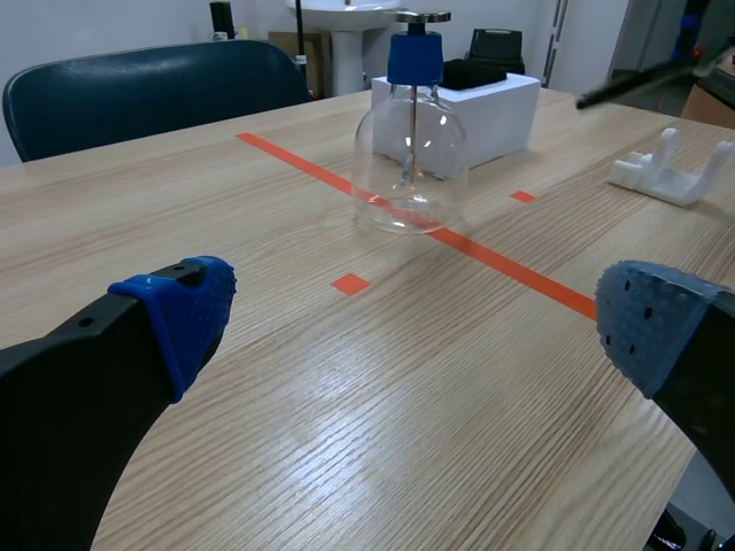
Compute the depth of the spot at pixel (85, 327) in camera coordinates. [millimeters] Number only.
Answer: 72
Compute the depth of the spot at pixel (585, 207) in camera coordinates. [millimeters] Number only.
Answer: 414
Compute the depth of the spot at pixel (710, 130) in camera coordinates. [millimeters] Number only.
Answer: 620
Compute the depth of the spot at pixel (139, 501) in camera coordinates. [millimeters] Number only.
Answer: 182
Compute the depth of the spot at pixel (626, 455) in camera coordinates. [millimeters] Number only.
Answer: 206
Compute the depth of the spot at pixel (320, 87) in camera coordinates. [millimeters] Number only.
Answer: 2465
